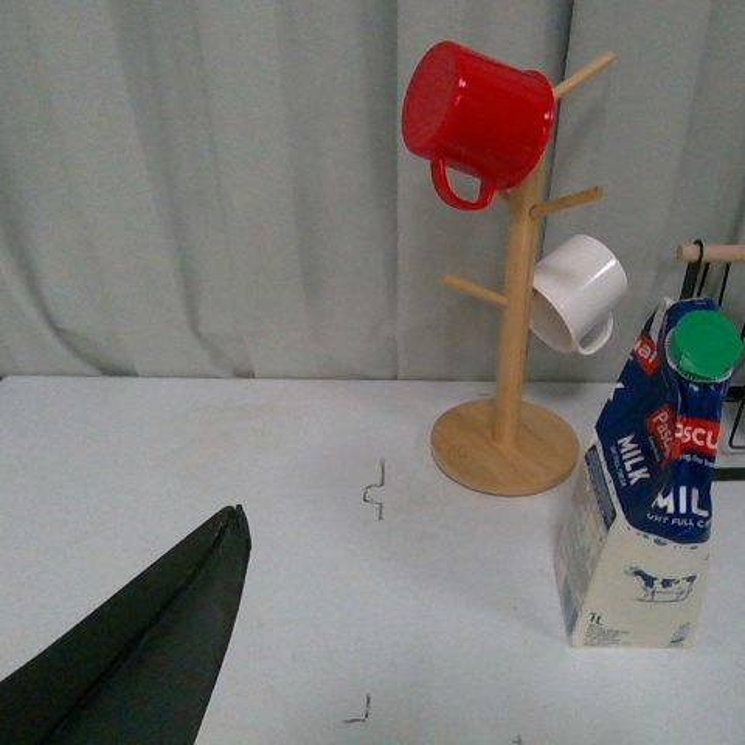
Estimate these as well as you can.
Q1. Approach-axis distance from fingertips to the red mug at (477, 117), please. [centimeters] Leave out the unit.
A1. 29.5

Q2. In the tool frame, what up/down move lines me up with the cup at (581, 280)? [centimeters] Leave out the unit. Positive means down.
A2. +9.5

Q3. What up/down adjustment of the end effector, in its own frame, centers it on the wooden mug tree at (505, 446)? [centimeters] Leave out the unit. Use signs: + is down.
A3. +23.6

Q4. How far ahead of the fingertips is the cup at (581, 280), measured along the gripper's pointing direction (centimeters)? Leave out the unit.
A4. 35.8

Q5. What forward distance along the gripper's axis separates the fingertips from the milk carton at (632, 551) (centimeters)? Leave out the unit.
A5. 15.0

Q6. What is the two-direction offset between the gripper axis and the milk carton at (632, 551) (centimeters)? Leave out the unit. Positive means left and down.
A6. -9.2, +16.1

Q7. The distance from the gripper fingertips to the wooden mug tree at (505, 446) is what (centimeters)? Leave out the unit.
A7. 42.0

